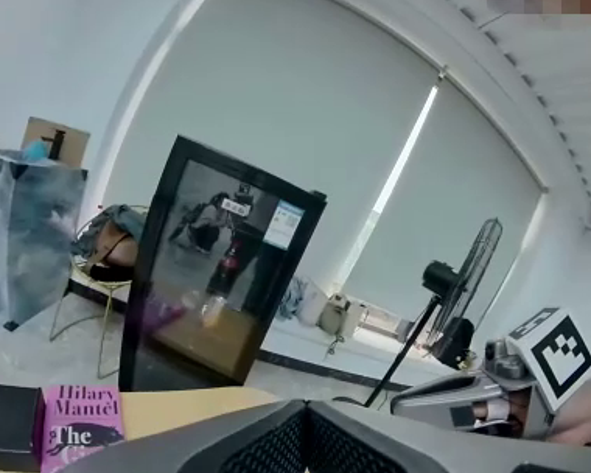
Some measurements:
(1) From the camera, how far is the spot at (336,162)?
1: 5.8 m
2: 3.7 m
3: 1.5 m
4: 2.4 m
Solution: 3
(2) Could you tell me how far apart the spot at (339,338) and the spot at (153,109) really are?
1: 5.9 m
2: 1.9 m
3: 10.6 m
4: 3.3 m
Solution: 2
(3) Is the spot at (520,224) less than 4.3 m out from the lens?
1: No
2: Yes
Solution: 2
